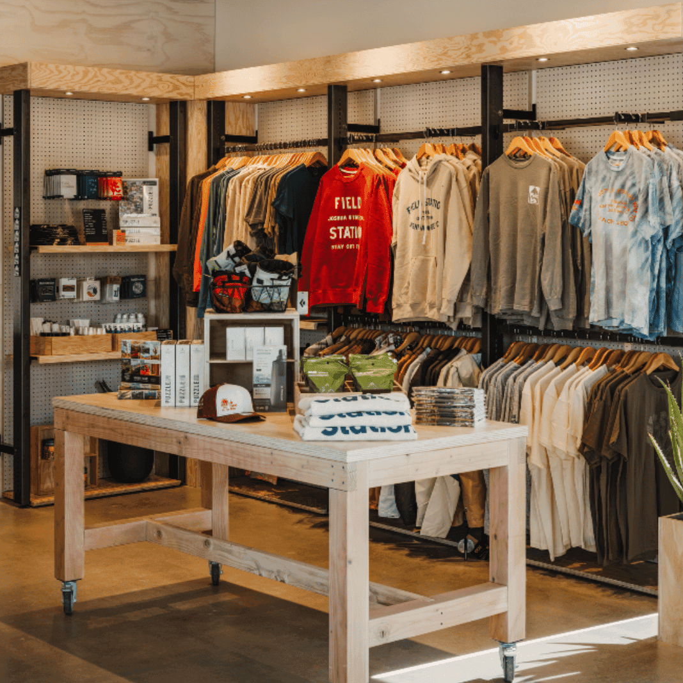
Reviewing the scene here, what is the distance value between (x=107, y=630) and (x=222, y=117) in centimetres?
408

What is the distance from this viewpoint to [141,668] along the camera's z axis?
158 inches

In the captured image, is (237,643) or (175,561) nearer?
(237,643)

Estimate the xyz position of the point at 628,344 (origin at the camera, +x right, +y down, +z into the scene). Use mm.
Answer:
(1488, 13, 5401)

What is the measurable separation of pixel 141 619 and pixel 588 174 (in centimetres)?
297

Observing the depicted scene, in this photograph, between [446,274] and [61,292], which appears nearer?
[446,274]

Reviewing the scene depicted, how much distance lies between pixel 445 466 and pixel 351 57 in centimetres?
330

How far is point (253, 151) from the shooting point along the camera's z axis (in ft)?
25.0

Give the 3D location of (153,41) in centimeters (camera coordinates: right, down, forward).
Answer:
(-139, -222, 771)

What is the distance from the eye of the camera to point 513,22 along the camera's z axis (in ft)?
19.9

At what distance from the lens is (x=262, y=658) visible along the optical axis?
4139 mm

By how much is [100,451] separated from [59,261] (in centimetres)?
139

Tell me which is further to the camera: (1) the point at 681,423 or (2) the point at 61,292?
(2) the point at 61,292

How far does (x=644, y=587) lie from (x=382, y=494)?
5.24 ft

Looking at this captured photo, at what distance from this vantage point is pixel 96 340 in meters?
7.04

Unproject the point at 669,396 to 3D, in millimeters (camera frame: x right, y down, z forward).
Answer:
(1395, 234, 4428)

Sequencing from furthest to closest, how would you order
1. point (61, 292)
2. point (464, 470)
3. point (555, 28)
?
point (61, 292)
point (555, 28)
point (464, 470)

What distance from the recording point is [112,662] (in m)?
4.08

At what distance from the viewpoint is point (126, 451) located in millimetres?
7220

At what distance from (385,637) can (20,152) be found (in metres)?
4.32

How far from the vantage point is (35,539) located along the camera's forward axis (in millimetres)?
5926

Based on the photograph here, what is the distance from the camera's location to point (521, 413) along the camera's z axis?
206 inches

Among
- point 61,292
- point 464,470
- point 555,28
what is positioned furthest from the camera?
point 61,292
